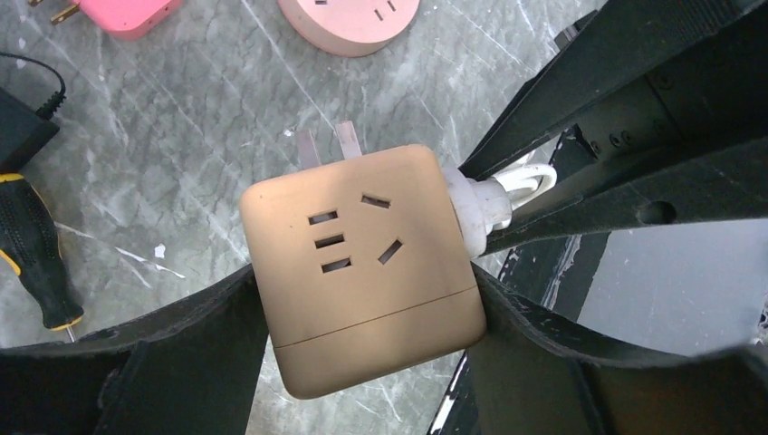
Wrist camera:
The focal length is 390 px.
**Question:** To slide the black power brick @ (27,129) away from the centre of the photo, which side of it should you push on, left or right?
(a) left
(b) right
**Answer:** b

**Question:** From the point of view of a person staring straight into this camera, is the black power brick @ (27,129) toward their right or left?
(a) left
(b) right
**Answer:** b

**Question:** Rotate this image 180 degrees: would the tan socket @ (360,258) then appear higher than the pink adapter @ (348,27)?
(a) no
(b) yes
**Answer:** b

